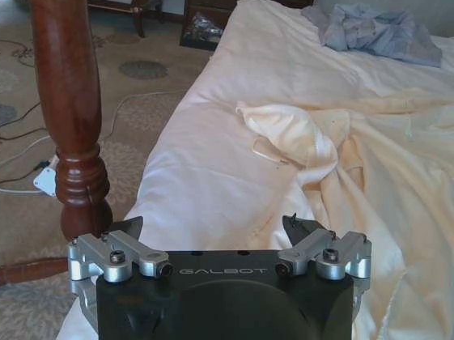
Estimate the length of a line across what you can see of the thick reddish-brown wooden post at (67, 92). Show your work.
Physical size ~ 9.0 cm
Opposite edges: (39, 97), (98, 87)
Size in the image = sqrt((98 - 39)**2 + (97 - 87)**2) = 60 px
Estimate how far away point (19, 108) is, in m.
1.691
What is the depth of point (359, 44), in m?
1.032
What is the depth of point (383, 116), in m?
0.594
